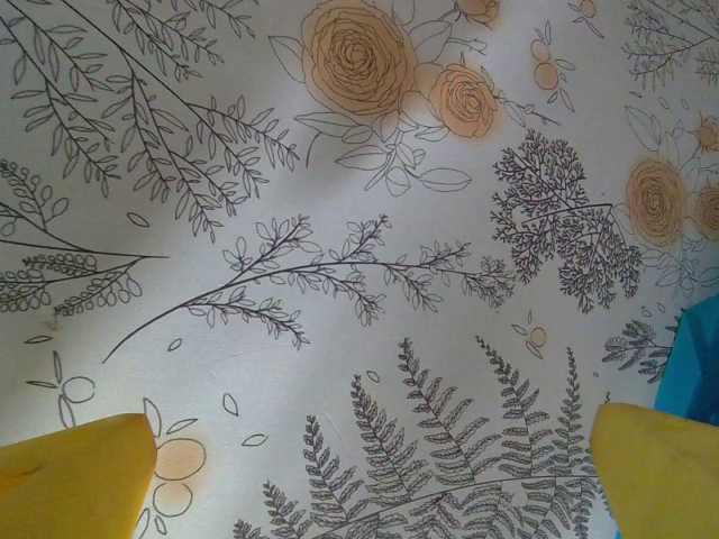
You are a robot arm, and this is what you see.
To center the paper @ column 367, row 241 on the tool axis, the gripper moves 1 mm to the left and 19 mm up.
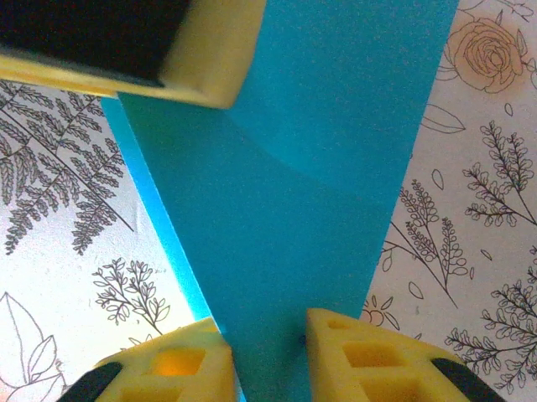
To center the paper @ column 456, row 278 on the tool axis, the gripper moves 59 mm to the right and 4 mm up.
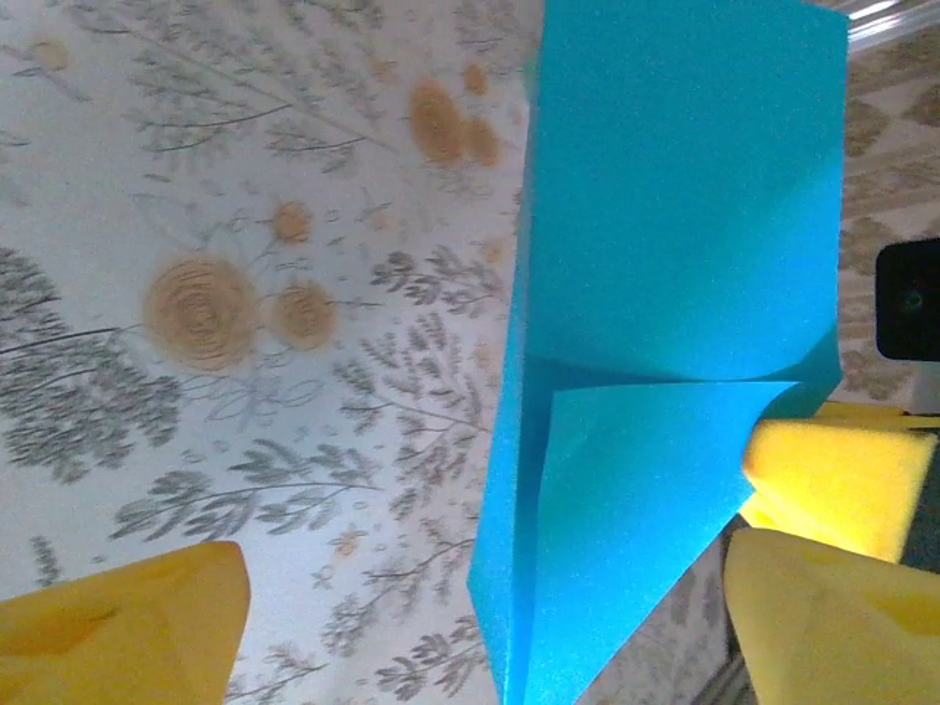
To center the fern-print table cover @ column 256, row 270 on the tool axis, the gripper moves 87 mm to the left and 4 mm up.
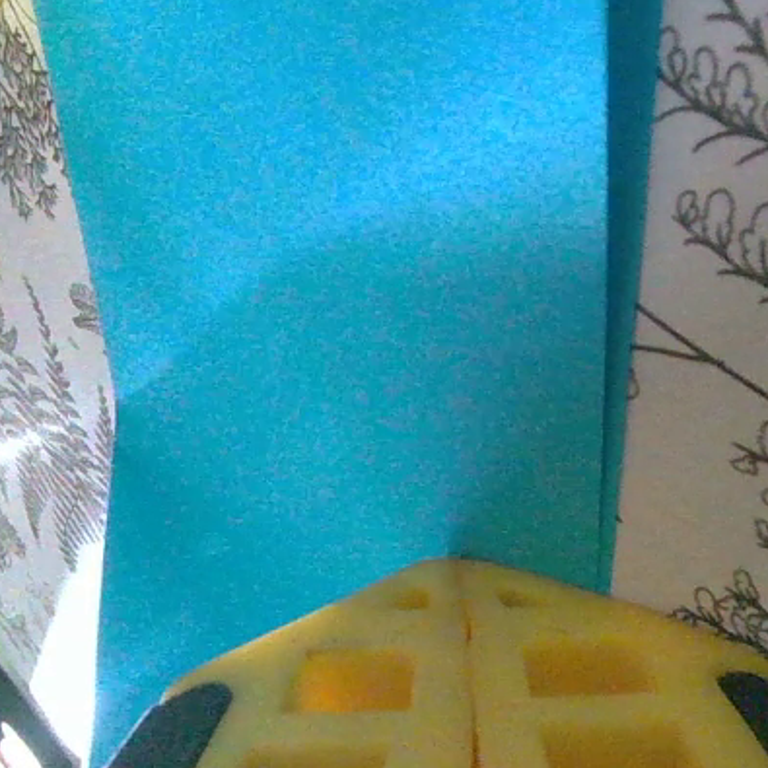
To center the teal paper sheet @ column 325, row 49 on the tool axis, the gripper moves 14 mm to the left and 63 mm up.
